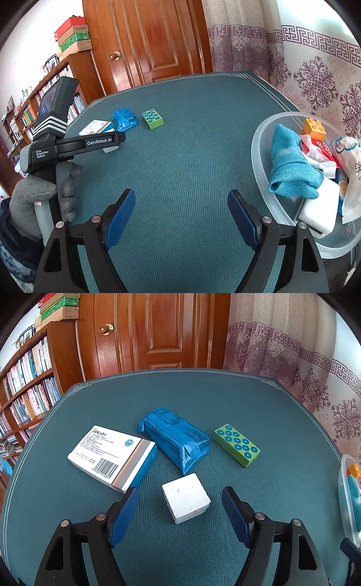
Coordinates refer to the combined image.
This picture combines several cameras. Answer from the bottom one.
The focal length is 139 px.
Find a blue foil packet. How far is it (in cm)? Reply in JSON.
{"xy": [176, 437], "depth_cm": 14.9}
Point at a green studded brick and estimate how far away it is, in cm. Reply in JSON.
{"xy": [237, 445], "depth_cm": 15.7}
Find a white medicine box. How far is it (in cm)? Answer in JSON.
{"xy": [113, 457], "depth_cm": 13.4}
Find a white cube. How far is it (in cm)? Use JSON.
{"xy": [186, 500], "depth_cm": 10.0}
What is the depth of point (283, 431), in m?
0.205
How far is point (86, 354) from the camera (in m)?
0.508
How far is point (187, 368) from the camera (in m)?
0.381
